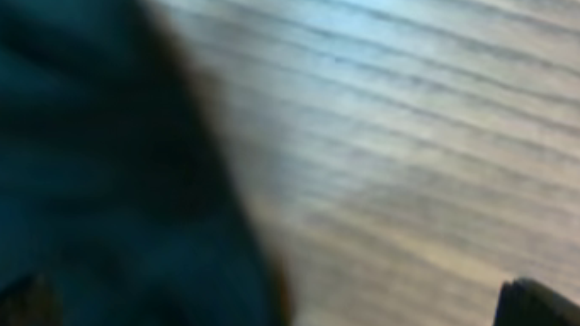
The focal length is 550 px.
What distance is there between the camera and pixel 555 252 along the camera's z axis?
18.6 cm

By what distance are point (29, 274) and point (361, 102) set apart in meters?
0.114

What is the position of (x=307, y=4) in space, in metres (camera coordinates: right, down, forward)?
(0.005, -0.048, 0.161)

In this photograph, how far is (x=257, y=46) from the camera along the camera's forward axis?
162mm

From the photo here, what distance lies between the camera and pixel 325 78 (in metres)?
0.167

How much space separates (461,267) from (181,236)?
0.090 m

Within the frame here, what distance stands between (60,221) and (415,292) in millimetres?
113

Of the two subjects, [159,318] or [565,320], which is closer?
[565,320]

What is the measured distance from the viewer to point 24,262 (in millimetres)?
169

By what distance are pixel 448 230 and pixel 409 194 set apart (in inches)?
0.70

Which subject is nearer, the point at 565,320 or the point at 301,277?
the point at 565,320

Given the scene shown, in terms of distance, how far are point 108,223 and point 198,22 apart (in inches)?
2.62

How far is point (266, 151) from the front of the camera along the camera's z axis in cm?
16.9

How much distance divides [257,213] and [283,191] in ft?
0.034

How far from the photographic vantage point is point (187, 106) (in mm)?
164

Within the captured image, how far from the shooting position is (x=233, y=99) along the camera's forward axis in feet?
0.540

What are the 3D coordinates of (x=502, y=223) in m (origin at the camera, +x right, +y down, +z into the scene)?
(0.068, 0.019, 0.182)

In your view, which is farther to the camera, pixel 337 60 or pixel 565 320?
pixel 337 60

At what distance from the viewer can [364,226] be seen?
0.177 metres

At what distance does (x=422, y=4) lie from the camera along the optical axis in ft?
0.541

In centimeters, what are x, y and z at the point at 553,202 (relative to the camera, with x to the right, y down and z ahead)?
(8.5, 1.3, 18.2)
